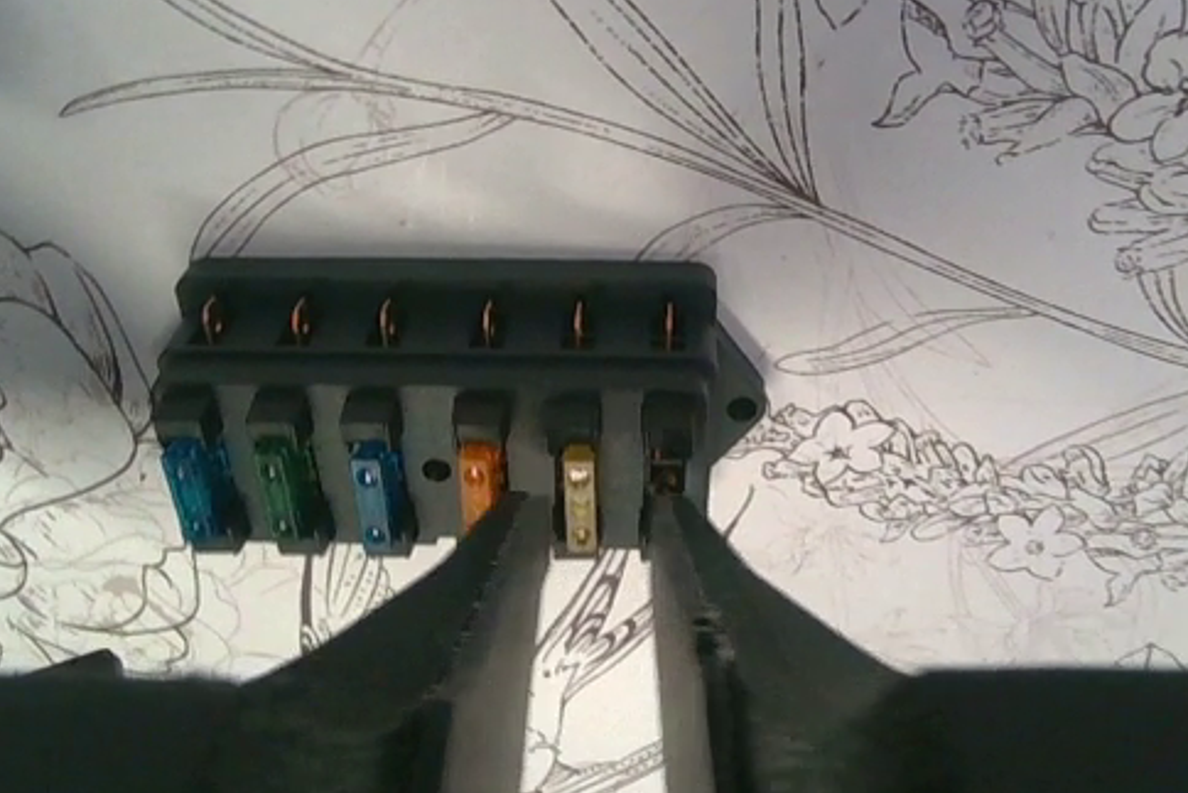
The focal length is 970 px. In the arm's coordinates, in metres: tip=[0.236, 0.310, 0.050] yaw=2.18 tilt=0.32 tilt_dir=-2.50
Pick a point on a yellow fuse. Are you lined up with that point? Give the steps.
Yellow fuse: at (580, 460)
Going straight down, the gripper lands at: (575, 498)
Gap right in the image ≈ 0.001 m
Gap up in the image ≈ 0.007 m
Image right, in the arm's axes = (cos(yaw), sin(yaw)) = (cos(2.18), sin(2.18)) = (-0.572, 0.820)
Image up, in the arm's axes = (-sin(yaw), cos(yaw)) = (-0.820, -0.572)
Move = gap right · image right + gap up · image up = 0.001 · (-0.572, 0.820) + 0.007 · (-0.820, -0.572) = (-0.006, -0.003) m
Goal = tip + move = (0.236, 0.310) + (-0.006, -0.003) = (0.230, 0.307) m
Length of the move = √((-0.006)² + (-0.003)²) = 0.007 m
Lined up (within 0.02 m)? 0.007 < 0.02, so yes
